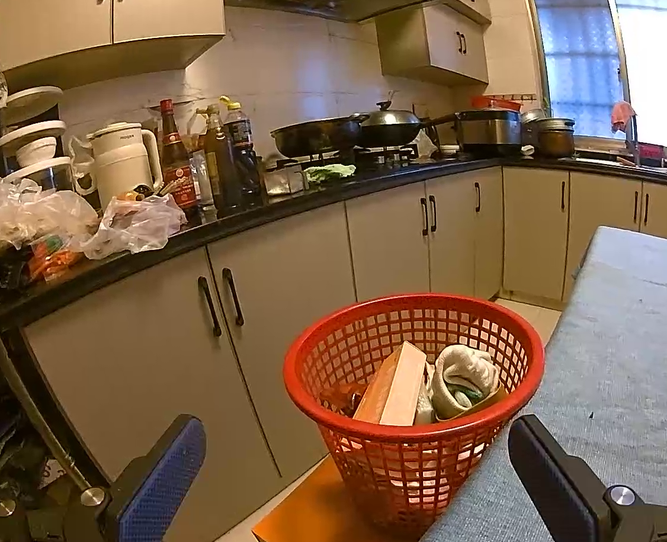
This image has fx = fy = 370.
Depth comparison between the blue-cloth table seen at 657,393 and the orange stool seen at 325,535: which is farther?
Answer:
The orange stool
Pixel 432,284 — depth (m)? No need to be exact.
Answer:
About 1.31 meters
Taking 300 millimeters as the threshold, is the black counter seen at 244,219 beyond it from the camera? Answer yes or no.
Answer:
Yes
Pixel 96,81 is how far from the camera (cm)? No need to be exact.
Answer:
About 84 centimeters
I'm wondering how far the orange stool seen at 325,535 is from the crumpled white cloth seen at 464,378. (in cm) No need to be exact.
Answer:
About 21 centimeters
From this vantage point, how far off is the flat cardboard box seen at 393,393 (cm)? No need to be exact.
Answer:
About 26 centimeters
